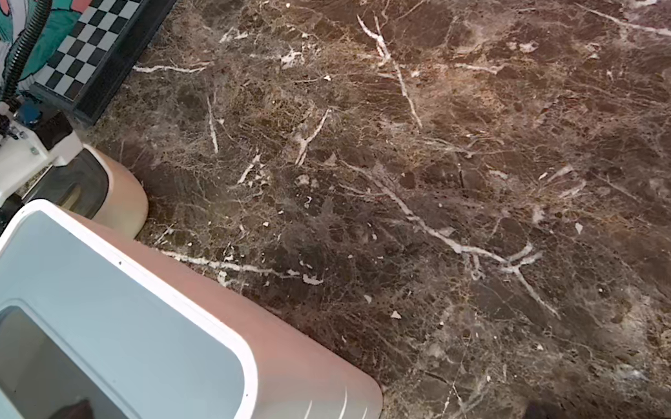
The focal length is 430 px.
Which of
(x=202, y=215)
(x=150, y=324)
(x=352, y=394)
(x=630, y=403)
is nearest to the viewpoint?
(x=150, y=324)

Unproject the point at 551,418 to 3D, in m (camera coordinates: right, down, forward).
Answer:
(0.042, 0.038, 0.092)

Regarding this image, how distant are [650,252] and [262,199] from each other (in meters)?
0.343

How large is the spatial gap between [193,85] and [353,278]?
331 mm

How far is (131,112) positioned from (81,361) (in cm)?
47.2

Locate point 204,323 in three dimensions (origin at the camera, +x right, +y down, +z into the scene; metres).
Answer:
(-0.053, 0.042, 0.173)

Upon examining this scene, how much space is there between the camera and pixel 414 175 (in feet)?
1.406

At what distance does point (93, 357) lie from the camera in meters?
0.183

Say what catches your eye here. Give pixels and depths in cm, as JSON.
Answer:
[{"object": "black-and-white checkered board", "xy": [111, 30], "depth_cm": 59.9}]

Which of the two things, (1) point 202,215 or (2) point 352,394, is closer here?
(2) point 352,394

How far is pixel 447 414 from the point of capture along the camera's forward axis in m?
0.357

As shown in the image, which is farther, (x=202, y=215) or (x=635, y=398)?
(x=202, y=215)

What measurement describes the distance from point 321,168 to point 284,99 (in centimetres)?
10.2

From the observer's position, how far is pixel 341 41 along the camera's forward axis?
50.8 cm

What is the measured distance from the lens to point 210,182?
49.8 cm

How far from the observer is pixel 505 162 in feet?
1.340

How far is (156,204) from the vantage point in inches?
20.12

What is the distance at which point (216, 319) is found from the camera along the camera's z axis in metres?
0.172
